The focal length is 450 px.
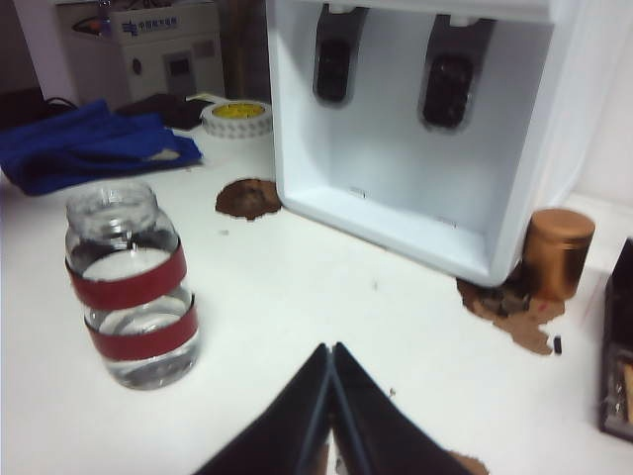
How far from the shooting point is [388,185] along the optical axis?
44.5 cm

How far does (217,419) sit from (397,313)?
6.07 inches

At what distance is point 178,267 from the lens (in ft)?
0.864

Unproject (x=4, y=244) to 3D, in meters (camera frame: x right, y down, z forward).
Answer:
(-0.303, 0.008, 0.430)

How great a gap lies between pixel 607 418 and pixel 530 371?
0.054 meters

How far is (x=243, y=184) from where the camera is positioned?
1.763ft

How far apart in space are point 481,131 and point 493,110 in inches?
0.78

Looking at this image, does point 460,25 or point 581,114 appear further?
point 581,114

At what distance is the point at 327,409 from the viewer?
82 millimetres

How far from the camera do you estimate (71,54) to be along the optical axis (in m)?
1.766

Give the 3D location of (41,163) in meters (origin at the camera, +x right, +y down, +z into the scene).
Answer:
(-0.316, -0.082, 0.509)

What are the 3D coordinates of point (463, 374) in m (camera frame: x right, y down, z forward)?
(0.095, 0.093, 0.305)

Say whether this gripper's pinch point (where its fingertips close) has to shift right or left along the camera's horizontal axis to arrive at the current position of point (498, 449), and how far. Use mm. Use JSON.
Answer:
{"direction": "right", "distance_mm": 111}

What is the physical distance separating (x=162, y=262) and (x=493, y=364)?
0.228 m

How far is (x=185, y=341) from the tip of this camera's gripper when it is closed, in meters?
0.206

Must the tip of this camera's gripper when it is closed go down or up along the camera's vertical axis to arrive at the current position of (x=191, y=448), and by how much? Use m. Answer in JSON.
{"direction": "down", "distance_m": 0.083}

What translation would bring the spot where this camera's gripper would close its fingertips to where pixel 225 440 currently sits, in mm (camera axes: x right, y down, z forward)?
(-47, 80, 164)

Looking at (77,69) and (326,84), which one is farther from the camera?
(77,69)

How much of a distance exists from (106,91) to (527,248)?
1.760m

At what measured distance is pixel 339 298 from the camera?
0.364 m

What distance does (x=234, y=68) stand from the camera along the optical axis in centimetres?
197.5

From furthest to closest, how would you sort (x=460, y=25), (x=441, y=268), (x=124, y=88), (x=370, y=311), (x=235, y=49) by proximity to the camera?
1. (x=235, y=49)
2. (x=124, y=88)
3. (x=441, y=268)
4. (x=370, y=311)
5. (x=460, y=25)

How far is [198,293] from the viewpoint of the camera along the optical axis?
365mm

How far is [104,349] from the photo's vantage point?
26.3 centimetres

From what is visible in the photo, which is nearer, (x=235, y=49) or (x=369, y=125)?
(x=369, y=125)

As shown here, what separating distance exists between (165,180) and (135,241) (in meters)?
0.324

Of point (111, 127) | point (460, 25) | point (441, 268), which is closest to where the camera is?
point (460, 25)
